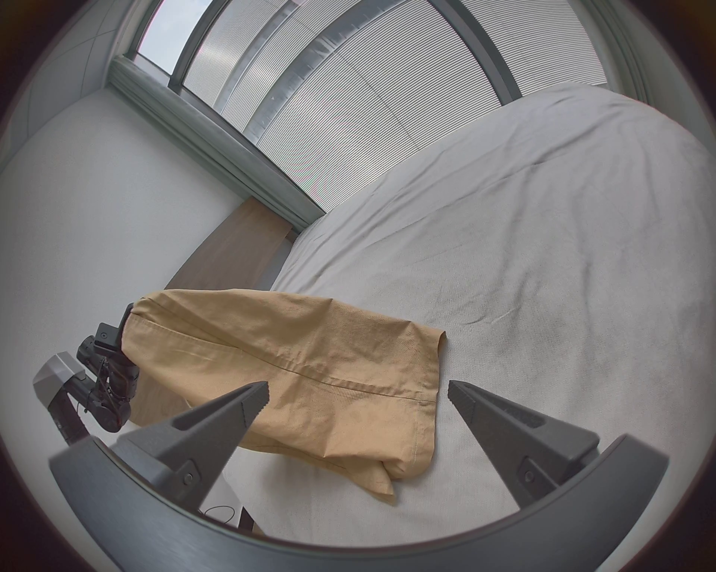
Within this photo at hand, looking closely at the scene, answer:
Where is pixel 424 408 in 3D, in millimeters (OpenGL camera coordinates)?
(82, -150, -205)

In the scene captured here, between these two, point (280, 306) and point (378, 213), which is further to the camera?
point (378, 213)

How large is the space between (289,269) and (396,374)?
0.90 meters

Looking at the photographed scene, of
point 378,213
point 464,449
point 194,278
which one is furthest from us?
point 194,278

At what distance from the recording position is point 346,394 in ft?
0.81

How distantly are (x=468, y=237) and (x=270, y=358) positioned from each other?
14.91 inches

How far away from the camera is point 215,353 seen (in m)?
0.20

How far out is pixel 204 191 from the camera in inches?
40.52

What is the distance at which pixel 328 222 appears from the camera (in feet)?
3.49

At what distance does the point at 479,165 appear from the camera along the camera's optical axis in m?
0.42

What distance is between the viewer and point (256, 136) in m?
1.01

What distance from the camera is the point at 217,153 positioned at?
93.6 centimetres

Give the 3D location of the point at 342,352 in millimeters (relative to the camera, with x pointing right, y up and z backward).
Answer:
(-22, -98, -276)

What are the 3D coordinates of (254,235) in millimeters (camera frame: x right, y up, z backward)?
(-683, 334, -1164)

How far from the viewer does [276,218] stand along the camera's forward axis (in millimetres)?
1329

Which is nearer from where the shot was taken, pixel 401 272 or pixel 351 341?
pixel 351 341

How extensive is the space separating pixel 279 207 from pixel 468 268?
1.34m

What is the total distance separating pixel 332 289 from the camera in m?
0.56

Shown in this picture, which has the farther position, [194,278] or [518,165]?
[194,278]

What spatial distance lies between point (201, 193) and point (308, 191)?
30.24 inches

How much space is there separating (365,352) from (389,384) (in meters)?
0.06

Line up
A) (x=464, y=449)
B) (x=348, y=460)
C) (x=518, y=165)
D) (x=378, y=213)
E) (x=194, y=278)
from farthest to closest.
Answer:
(x=194, y=278), (x=378, y=213), (x=518, y=165), (x=348, y=460), (x=464, y=449)

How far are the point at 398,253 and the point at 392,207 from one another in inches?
10.19
